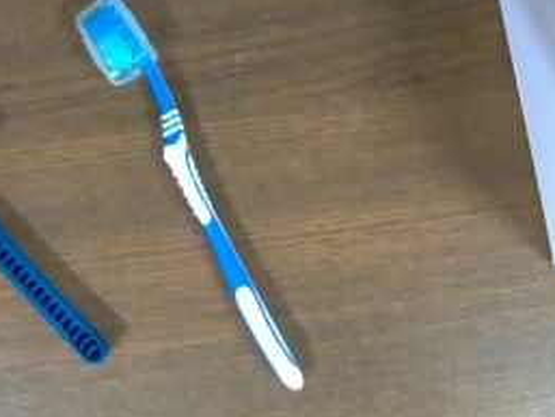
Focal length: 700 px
**Tell me the distance between the camera and the surface at (29, 29).
(A) 45.3 cm
(B) 15.5 cm
(C) 31.7 cm
(D) 22.2 cm**
C

**How far is it from the surface at (553, 262) over to the surface at (262, 74)?
(A) 4.9 cm
(B) 28.1 cm
(C) 8.8 cm
(D) 15.7 cm**
D

**distance from camera to the surface at (262, 74)?
(A) 31.7 cm
(B) 19.5 cm**
A

**distance camera the surface at (553, 262)
(A) 31.3 cm
(B) 50.9 cm**
A

**What's the straight distance from the surface at (543, 346) over to the surface at (238, 202)?
(A) 8.7 cm
(B) 2.9 cm
(C) 15.1 cm
(D) 5.0 cm**
C

**The surface at (238, 202): less than 20 cm from camera?
(A) No
(B) Yes**
A

**please estimate depth for the surface at (543, 346)
(A) 60.5 cm
(B) 31.0 cm
(C) 230.0 cm
(D) 118.0 cm**
B

**Find out if the surface at (271, 137) is farther than 80 cm from the camera
(A) No
(B) Yes**
A

